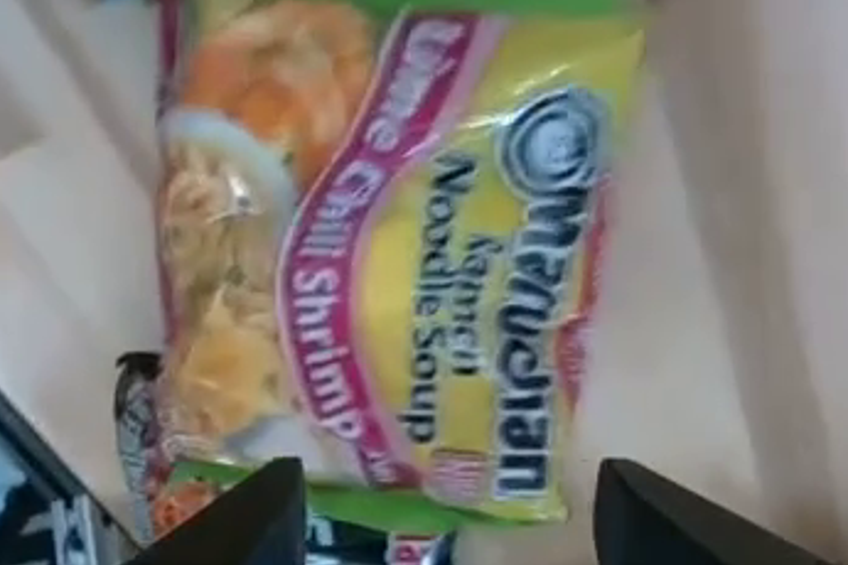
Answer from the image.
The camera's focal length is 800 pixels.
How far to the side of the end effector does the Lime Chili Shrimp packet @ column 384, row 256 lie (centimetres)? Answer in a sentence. Compared with the fingertips, the Lime Chili Shrimp packet @ column 384, row 256 sits off to the side by 1.1 centimetres left.
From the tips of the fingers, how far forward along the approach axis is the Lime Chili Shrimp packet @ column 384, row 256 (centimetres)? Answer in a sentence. The fingertips would draw level with the Lime Chili Shrimp packet @ column 384, row 256 after a forward move of 7.1 centimetres.
